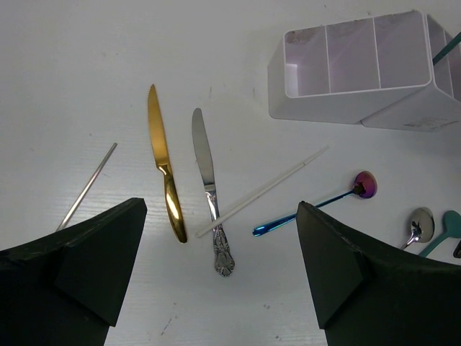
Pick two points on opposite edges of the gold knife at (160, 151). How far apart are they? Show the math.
Actual size ≈ 20.0 cm
Opposite edges: (149, 94), (179, 240)
Apparent size = sqrt((179 - 149)^2 + (240 - 94)^2) = 149 px
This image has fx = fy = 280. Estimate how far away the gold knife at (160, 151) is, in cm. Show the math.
Distance = focal length * actual size / apparent size = 280 * 20.0 / 149 = 37.6 cm
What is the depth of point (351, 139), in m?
0.43
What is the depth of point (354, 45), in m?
0.35
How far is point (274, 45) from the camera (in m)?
0.44
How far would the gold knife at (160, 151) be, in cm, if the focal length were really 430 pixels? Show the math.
Distance = focal length * actual size / apparent size = 430 * 20.0 / 149 = 57.7 cm
